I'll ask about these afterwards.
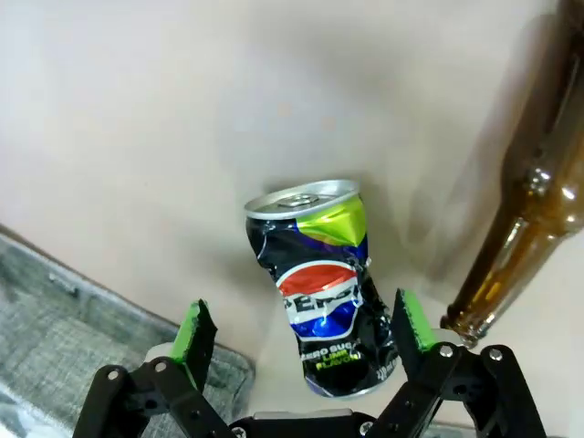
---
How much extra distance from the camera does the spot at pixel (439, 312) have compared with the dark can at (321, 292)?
46mm.
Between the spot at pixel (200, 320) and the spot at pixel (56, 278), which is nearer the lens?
The spot at pixel (200, 320).
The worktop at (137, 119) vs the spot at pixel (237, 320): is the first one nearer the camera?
Yes.
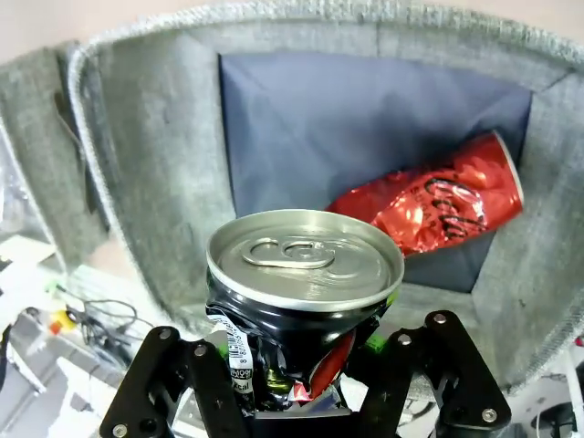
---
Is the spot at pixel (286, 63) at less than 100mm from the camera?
No.
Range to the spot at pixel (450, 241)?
186mm.
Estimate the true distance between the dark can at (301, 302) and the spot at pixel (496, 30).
107mm.
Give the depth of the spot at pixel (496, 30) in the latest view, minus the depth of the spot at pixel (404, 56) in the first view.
-63mm.
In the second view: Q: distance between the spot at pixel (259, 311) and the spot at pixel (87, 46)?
141mm.
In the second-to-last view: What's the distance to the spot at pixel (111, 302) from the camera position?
212mm.
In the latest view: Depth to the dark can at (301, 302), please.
103mm.
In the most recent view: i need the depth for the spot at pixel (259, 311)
106mm.
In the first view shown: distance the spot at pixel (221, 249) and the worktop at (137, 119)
90mm.
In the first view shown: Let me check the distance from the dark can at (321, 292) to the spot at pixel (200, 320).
54mm.
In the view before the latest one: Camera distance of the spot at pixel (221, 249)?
189mm.
